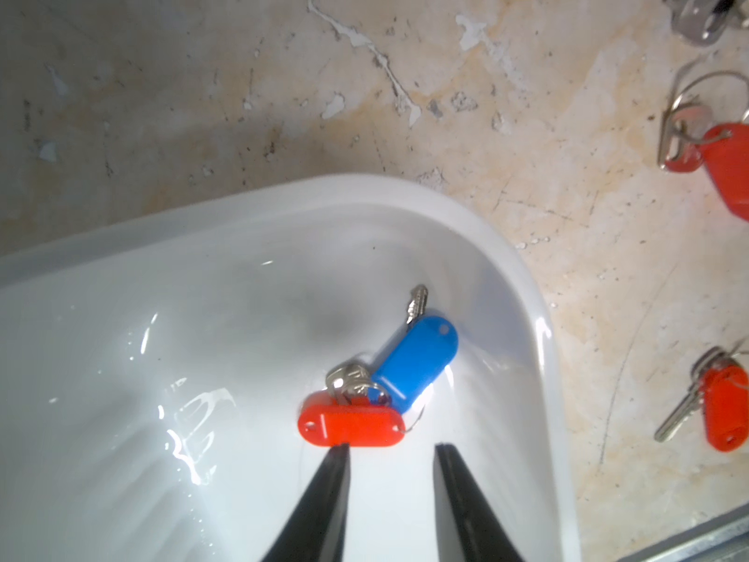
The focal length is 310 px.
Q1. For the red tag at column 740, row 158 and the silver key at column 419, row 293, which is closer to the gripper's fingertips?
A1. silver key

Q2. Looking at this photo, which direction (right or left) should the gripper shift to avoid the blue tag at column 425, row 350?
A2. left

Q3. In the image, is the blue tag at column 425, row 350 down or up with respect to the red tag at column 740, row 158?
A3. down

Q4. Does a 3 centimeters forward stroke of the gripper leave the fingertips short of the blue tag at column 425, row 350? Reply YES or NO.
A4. YES

